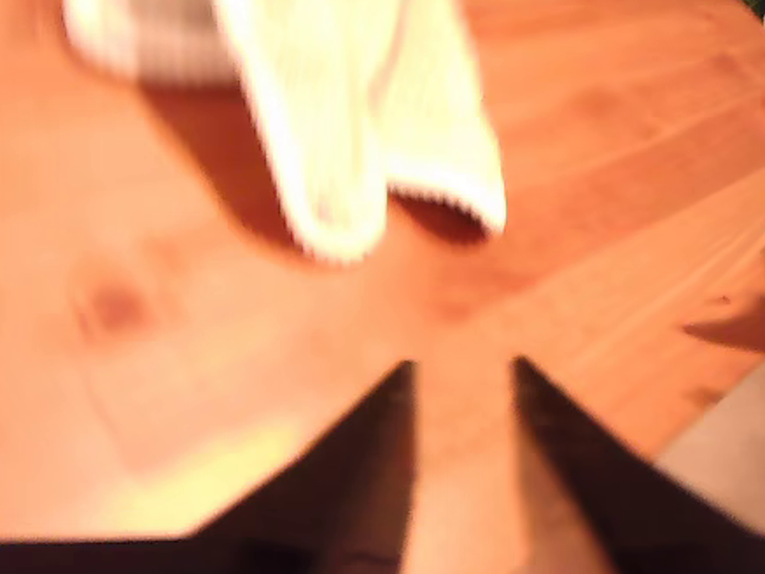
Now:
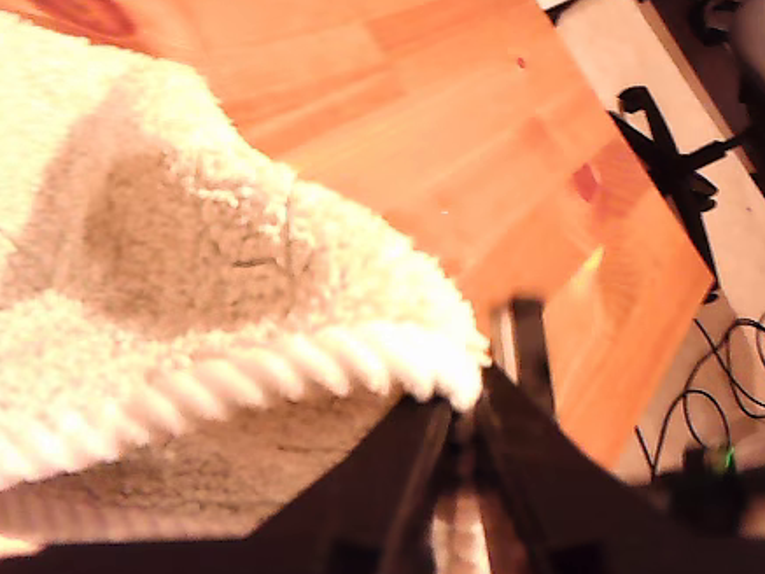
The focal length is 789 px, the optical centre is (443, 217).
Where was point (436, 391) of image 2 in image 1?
moved
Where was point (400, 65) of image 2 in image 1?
[597, 3]
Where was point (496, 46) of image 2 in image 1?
[682, 3]
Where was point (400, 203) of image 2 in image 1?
[603, 82]
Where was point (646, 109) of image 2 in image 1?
out of view
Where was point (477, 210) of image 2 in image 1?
[672, 100]
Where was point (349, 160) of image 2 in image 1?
[559, 50]
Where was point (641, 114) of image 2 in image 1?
out of view
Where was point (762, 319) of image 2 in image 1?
out of view
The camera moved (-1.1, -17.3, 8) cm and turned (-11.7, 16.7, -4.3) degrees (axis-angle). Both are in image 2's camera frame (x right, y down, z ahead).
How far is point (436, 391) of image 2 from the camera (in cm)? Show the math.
Match in image 1: it moved, so can't triangulate
Estimated depth ~ 11.4 cm
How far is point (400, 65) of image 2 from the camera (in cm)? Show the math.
Match in image 1: (597, 3)
Lens distortion: small
With the camera's turn undone = (597, 3) rotated by (11.7, -16.7, 4.3) degrees = (390, -174)
Disparity in y = -174 - 65 = -239 px
Pixels from centre = -174 - 217 = -391 px
Depth = (focal length * move down - pixels from centre * move ahead) / disparity = (789 * (-17.3) - (-391) * 8) / (-239) = (-13649.7 - (-3128)) / (-239) = -10521.7 / (-239) = 44.0 cm
